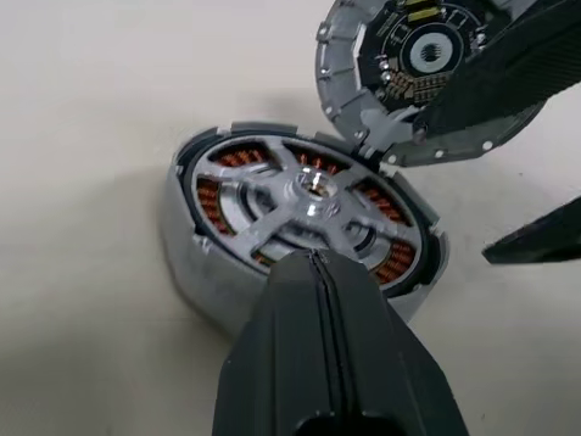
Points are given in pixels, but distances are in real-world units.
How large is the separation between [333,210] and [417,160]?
43 mm

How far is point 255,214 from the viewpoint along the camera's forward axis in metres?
0.145

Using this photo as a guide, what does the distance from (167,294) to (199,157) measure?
1.76 inches

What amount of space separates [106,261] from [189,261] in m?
0.030

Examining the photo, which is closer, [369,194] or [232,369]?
[232,369]

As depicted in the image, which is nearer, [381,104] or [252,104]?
[381,104]

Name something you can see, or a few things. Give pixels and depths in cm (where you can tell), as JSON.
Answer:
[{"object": "lid", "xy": [430, 48], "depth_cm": 16.9}, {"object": "spoked rotor", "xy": [307, 188], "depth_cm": 15.6}, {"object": "motor housing", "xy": [186, 238], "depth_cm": 13.5}, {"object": "worktop", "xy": [27, 115]}]

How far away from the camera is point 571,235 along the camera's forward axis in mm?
111

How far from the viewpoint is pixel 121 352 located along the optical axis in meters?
0.123

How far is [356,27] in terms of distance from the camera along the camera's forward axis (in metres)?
0.171

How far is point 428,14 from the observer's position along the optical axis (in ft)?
0.536

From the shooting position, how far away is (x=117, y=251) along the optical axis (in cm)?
15.0

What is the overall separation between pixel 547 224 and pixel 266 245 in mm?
72

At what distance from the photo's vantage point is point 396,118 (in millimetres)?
174

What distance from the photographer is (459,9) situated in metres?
0.159

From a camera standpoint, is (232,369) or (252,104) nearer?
(232,369)

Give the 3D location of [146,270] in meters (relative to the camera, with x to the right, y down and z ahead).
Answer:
(-0.045, 0.016, 0.147)

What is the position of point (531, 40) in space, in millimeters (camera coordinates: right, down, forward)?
(61, -45, 123)
